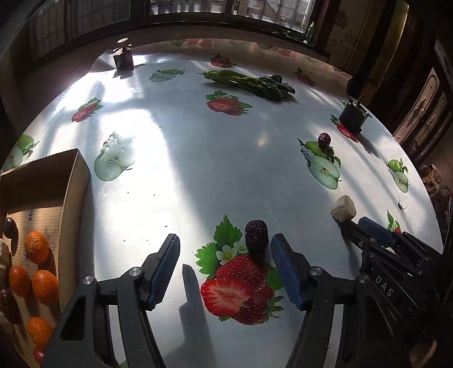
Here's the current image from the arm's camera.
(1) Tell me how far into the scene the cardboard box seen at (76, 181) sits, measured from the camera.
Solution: Looks like 12.1 cm.
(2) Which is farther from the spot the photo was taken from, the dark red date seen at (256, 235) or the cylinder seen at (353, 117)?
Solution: The cylinder is farther.
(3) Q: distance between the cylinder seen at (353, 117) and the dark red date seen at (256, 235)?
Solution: I'd say 35.2 cm.
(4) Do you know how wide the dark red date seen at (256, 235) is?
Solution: roughly 1.8 cm
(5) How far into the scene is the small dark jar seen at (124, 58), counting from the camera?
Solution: Estimated at 32.4 cm.
